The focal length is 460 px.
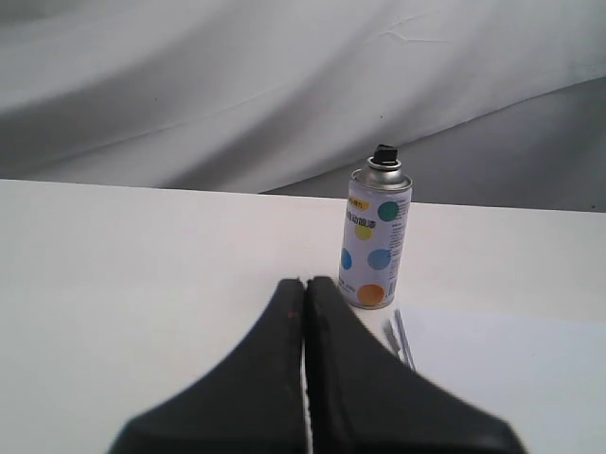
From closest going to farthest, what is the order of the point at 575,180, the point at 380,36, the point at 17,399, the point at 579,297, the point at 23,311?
1. the point at 17,399
2. the point at 23,311
3. the point at 579,297
4. the point at 380,36
5. the point at 575,180

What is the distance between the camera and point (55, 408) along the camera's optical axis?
1.131 feet

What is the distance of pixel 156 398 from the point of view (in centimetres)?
35.8

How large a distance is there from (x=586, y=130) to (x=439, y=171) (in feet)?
1.02

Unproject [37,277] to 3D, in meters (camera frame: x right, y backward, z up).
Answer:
(-0.277, -0.493, -0.075)

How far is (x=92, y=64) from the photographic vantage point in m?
0.88

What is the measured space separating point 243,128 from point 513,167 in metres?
0.59

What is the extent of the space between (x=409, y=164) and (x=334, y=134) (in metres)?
0.18

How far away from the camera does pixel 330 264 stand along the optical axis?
1.797ft

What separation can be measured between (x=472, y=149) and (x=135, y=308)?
79.0 cm

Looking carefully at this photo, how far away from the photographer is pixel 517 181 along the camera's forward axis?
103.8 centimetres

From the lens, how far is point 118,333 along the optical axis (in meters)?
0.42

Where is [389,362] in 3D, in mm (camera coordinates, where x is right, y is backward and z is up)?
(15, -79, -26)

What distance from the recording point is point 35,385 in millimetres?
363

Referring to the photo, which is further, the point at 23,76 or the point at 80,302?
the point at 23,76

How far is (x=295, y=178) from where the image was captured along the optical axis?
996 mm

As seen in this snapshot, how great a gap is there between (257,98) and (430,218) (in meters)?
0.43

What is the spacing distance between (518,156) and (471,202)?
13.8 centimetres

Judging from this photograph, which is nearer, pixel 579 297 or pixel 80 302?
pixel 80 302

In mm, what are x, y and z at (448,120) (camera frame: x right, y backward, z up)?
(302, -964, 176)

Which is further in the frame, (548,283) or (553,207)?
(553,207)

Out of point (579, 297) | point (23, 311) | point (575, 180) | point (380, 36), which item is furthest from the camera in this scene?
point (575, 180)

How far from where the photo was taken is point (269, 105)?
3.034 ft
